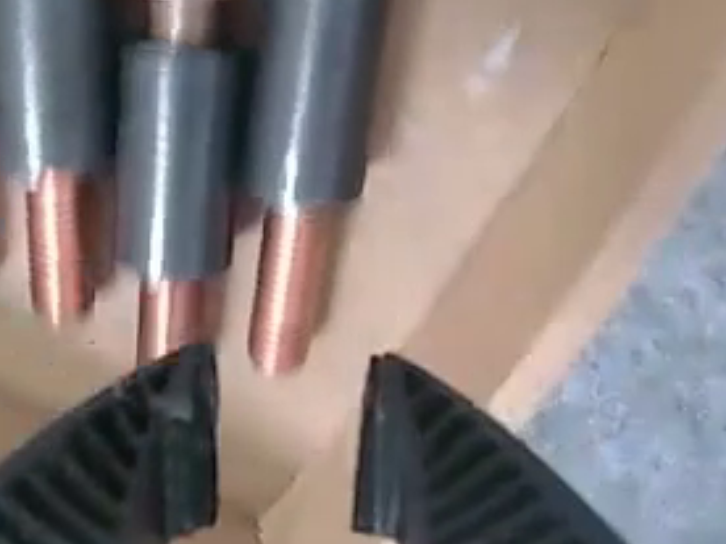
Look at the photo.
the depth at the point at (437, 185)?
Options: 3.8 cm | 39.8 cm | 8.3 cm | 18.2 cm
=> 18.2 cm
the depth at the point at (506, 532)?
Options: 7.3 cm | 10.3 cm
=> 10.3 cm
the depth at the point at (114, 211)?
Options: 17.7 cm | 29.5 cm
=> 17.7 cm
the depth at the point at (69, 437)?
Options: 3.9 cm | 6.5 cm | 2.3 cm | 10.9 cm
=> 10.9 cm
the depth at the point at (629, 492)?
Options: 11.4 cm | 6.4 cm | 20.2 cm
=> 20.2 cm
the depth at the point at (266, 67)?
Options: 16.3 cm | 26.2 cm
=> 16.3 cm
